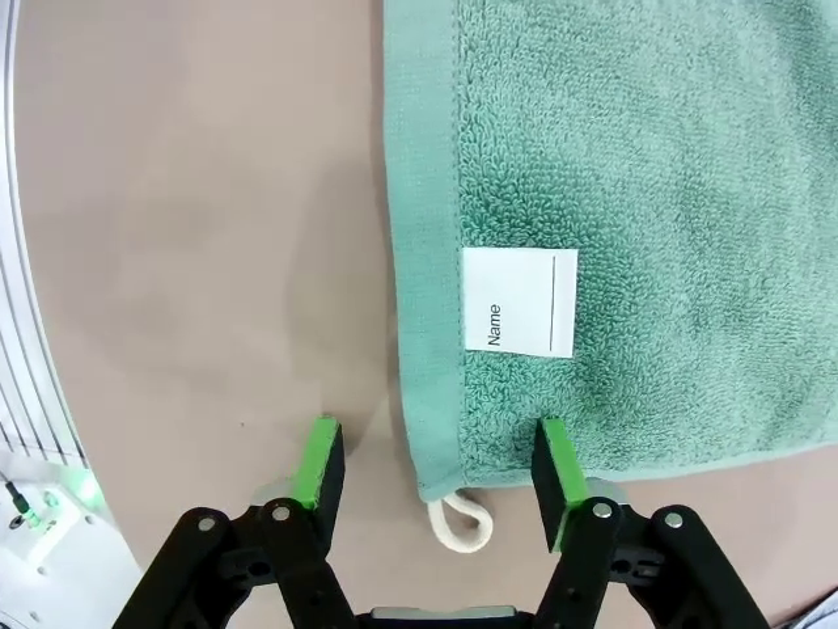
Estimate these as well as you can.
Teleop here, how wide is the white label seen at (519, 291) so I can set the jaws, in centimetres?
Close to 3.2 centimetres.

